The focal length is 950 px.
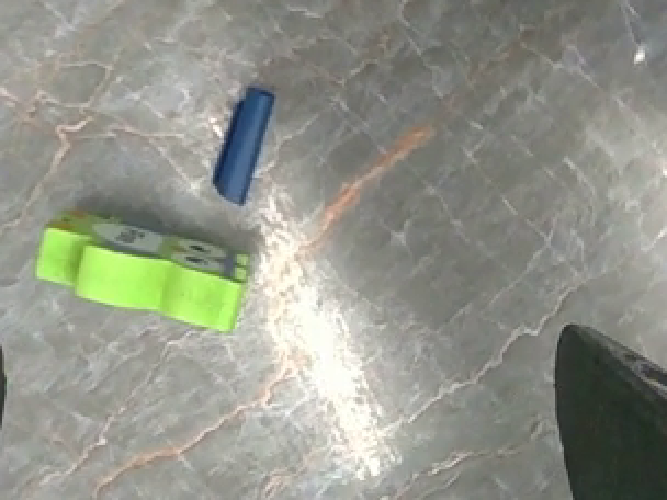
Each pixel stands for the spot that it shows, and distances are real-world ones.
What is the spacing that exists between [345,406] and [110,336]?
9.5 cm

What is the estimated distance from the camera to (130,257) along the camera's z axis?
1.004 ft

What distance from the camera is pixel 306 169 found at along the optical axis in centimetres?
35.3

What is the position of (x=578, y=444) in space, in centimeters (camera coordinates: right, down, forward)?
(3.5, 2.8, 13.9)

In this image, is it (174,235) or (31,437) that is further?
(31,437)

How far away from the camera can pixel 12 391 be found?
1.214 feet

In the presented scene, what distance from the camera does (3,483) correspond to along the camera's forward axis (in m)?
0.377

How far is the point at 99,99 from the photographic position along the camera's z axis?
34.9cm

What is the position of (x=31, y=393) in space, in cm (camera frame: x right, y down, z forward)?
(-12.0, 5.7, 37.0)

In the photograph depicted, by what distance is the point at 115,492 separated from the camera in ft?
1.239

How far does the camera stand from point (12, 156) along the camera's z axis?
353 mm

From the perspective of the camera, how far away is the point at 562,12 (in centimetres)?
34.2

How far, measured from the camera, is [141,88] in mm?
348

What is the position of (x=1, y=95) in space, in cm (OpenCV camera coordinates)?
(-12.5, -5.8, 34.9)

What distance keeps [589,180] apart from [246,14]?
0.140 meters

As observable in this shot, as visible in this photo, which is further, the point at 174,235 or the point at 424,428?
the point at 424,428

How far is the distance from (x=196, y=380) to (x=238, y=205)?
0.071 metres

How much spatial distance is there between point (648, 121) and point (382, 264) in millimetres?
109

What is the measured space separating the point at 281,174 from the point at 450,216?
0.065 m

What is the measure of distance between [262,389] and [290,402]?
0.040 ft
